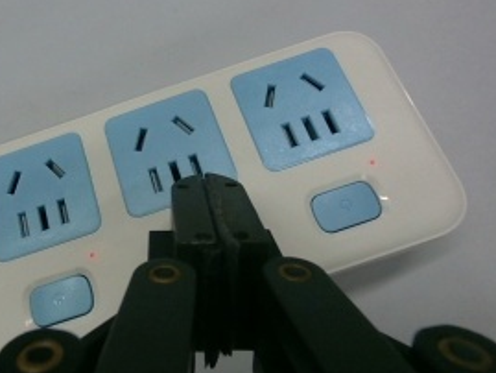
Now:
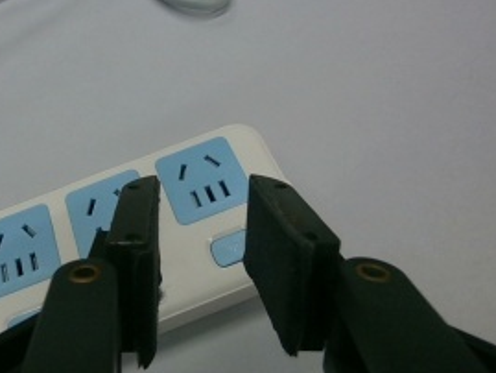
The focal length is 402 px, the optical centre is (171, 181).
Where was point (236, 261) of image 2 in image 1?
[350, 225]
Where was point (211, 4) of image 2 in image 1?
out of view
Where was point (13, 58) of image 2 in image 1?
out of view
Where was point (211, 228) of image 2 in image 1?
[312, 177]
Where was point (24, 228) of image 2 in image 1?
[49, 164]
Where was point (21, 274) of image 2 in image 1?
[46, 227]
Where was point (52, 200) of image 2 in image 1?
[86, 127]
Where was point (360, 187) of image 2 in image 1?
out of view
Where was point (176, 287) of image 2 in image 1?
hidden
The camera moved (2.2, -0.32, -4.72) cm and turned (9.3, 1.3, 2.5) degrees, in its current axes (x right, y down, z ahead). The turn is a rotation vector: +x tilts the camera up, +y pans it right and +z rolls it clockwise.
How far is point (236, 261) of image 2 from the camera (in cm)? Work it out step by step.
In image 1: (350, 225)
Lens distortion: small
Without the rotation = (350, 225) rotated by (-9.3, -1.3, -2.5) degrees = (348, 284)
Parallax in x = 348 − 236 = 112 px
Pixels from centre = 348 − 171 = 177 px
Depth = (focal length × move right − pixels from centre × move ahead) / parallax = (402 × 2.2 − 177 × (-4.72)) / 112 = (884.4 − (-835.44)) / 112 = 1719.84 / 112 = 15.4 cm
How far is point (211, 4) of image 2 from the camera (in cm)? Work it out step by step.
In image 1: out of view, so can't triangulate
Depth ≈ 26.0 cm
